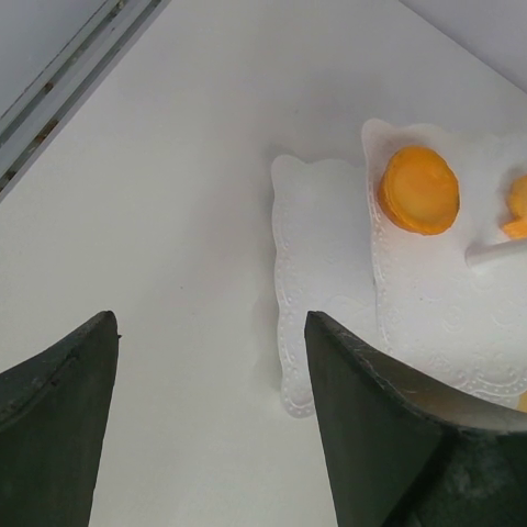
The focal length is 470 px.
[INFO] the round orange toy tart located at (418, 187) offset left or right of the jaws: Right by 13.7 cm
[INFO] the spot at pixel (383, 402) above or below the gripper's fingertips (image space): Below
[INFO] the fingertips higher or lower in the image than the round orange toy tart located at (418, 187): Lower
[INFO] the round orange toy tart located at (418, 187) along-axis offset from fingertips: 15.8 cm
